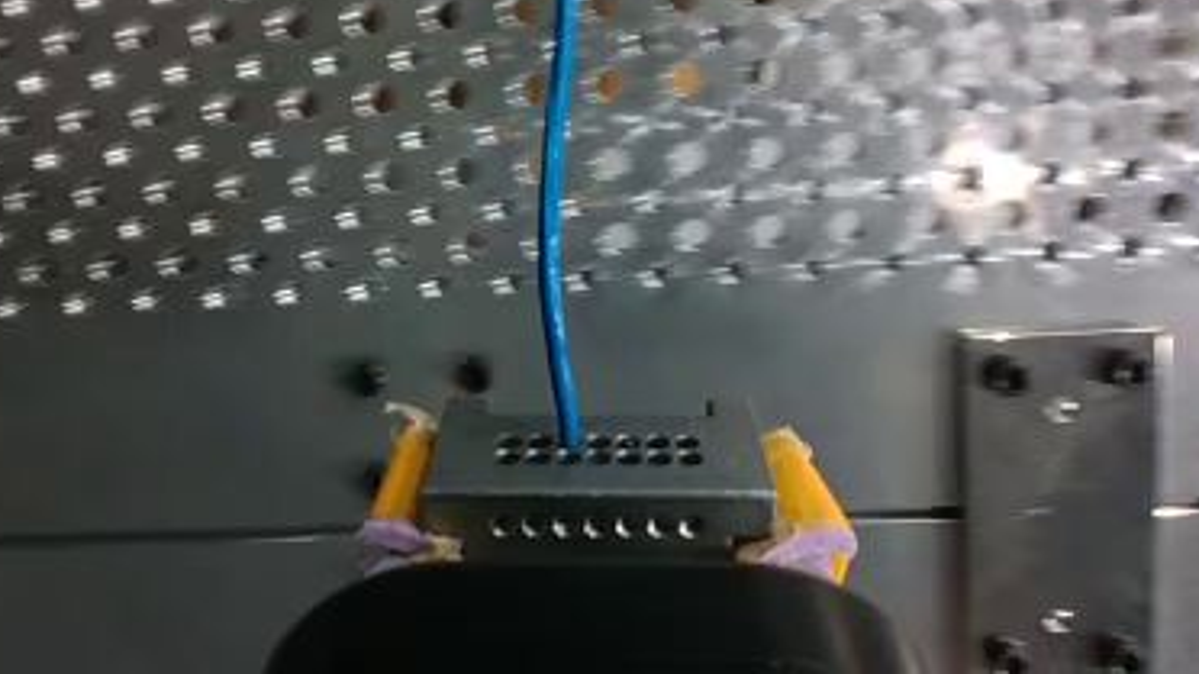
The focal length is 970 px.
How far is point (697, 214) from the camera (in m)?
0.25
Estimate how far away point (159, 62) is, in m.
0.26
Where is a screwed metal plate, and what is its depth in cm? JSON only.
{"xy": [1052, 465], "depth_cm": 25.6}
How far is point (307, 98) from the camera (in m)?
0.26
